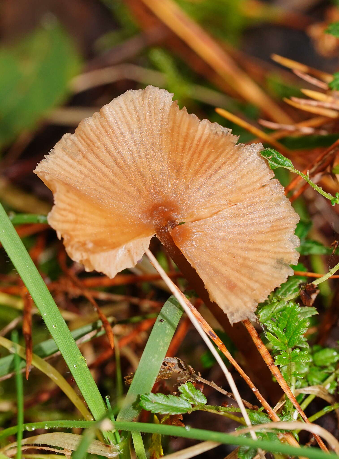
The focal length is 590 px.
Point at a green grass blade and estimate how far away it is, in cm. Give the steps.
Position in the image: (151, 358)
Edges: (124, 420), (176, 300)
Span in the image = √((176 − 124)² + (420 − 300)²) = 131 px
Actual span ≈ 1.5 cm
Depth = focal length × actual span ÷ span in the image = 590 × 1.5 ÷ 131 = 6.8 cm
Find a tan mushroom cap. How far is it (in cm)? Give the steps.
Position in the image: (172, 187)
Edges: (56, 144), (296, 256)
Span in the image = √((296 − 56)² + (256 − 144)²) = 265 px
Actual span ≈ 3.0 cm
Depth = focal length × actual span ÷ span in the image = 590 × 3.0 ÷ 265 = 6.7 cm
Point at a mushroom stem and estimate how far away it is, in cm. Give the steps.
Position in the image: (217, 311)
Edges: (158, 227), (275, 391)
Span in the image = √((275 − 158)² + (391 − 227)²) = 201 px
Actual span ≈ 2.5 cm
Depth = focal length × actual span ÷ span in the image = 590 × 2.5 ÷ 201 = 7.3 cm
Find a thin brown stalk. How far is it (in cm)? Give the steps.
Position in the image: (231, 360)
Edges: (148, 250), (297, 446)
Span in the image = √((297 − 148)² + (446 − 250)²) = 246 px
Actual span ≈ 2.9 cm
Depth = focal length × actual span ÷ span in the image = 590 × 2.9 ÷ 246 = 7.0 cm
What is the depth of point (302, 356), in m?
0.068
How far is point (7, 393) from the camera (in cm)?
9.0
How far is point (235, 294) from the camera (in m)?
0.065
